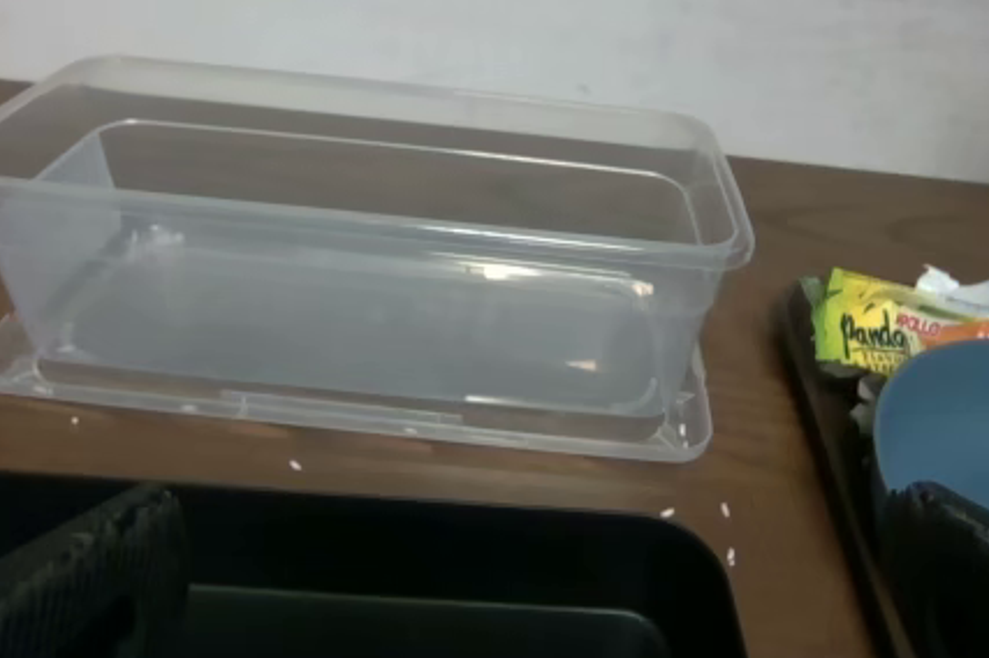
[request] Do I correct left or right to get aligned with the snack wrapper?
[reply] right
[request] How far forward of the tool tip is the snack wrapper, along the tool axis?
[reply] 231 millimeters
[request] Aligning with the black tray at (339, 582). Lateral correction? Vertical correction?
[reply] left by 65 millimeters, down by 139 millimeters
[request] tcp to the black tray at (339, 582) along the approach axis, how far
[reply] 110 millimeters
